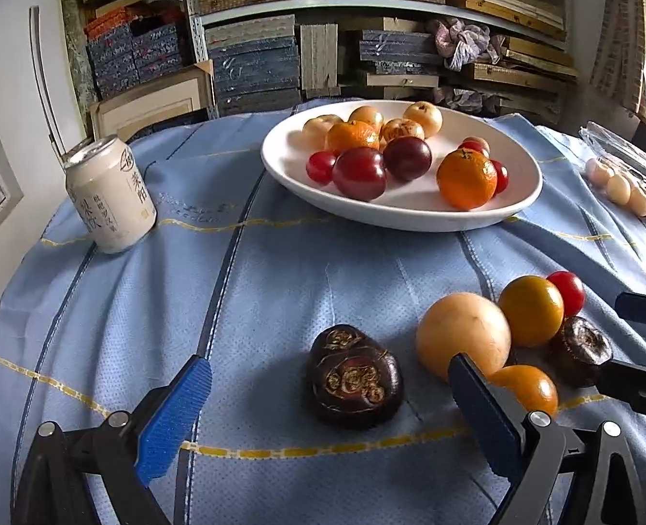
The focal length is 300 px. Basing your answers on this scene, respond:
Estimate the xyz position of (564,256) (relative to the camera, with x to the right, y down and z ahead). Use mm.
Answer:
(185, -6, 172)

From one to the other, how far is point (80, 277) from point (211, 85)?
119.8 centimetres

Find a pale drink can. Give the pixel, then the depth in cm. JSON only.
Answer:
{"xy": [110, 193], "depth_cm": 18.0}

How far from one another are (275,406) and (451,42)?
149.0cm

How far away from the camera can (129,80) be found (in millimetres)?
1032

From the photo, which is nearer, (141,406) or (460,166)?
(141,406)

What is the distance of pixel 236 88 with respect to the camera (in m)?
1.150

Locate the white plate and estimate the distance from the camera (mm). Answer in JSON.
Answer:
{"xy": [402, 217], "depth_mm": 166}

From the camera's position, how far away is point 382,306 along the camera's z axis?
16.2 cm

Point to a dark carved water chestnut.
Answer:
[353,379]

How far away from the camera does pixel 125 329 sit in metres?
0.156

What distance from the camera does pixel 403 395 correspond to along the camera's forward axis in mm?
113

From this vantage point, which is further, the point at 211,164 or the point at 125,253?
the point at 211,164

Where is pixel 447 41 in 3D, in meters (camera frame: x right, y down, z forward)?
(0.554, -1.013, 0.982)

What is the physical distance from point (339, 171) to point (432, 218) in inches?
3.02

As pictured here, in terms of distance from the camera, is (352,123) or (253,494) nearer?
(253,494)

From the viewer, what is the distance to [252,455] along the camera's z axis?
107mm

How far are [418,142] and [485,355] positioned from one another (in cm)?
17.7

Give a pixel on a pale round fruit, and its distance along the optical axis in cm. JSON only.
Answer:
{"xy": [464, 336], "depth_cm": 11.3}

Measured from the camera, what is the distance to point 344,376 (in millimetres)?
113

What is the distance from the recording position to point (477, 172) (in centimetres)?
18.1
